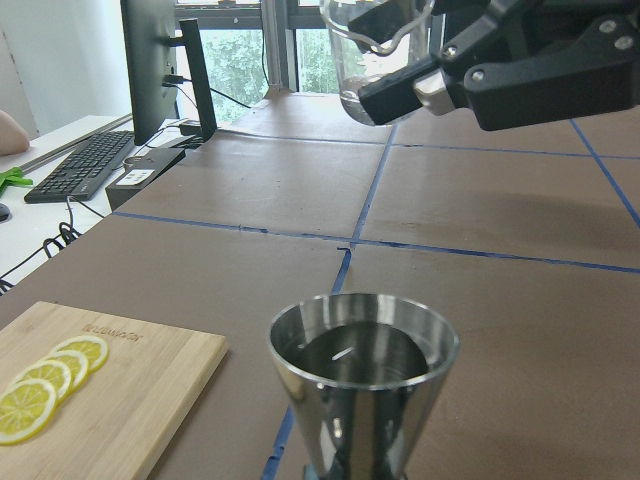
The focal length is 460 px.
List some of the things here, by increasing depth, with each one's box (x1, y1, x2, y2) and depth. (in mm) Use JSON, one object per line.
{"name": "wooden cutting board", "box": [0, 302, 227, 480], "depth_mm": 386}
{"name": "lemon slice", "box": [0, 379, 57, 445], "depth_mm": 393}
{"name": "lemon slice", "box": [13, 360, 72, 401], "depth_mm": 422}
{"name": "lemon slice", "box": [44, 350, 89, 393], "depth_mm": 435}
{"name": "lemon slice", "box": [52, 335, 109, 373], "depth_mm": 456}
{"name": "black computer monitor", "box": [121, 0, 217, 145], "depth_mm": 925}
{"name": "black box", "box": [106, 148, 185, 210], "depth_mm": 992}
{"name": "green plastic object", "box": [0, 167, 33, 195], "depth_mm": 1116}
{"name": "black keyboard", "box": [24, 131, 134, 203], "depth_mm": 1135}

